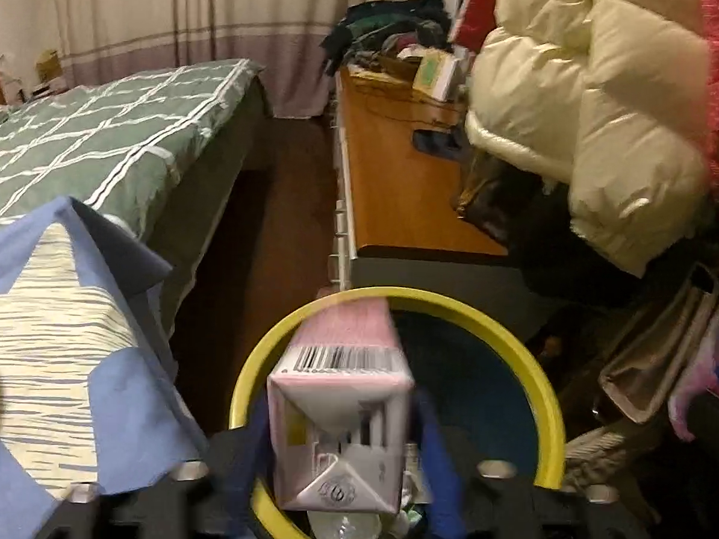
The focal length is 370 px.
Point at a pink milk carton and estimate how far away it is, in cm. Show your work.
Position in the image: (338, 390)
Opposite edges: (268, 402), (409, 406)
Span in pixels = √((409 − 268)² + (406 − 402)²) = 141 px
Actual span ≈ 3.8 cm
Distance from the camera = focal length × actual span ÷ span in pixels = 370 × 3.8 ÷ 141 = 10.0 cm
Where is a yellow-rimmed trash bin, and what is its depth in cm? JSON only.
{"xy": [502, 392], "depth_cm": 28.3}
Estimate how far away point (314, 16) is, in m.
1.98
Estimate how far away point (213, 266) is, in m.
1.41
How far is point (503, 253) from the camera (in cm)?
56.5
